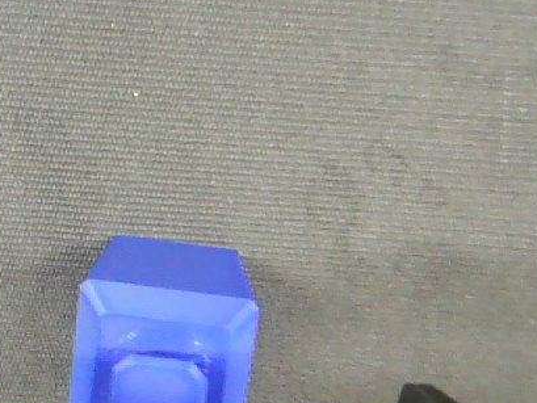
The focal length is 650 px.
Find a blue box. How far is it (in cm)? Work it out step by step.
Location: (166, 309)
Edges: (77, 337), (251, 358)
Span in pixels = sqrt((251 - 77)^2 + (358 - 337)^2) = 175 px
Physical span: about 4.4 cm
Distance = focal length * physical span / span in pixels = 650 * 4.4 / 175 = 16.3 cm
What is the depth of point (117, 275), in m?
0.169
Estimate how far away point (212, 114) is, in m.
0.224
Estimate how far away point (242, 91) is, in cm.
22.2
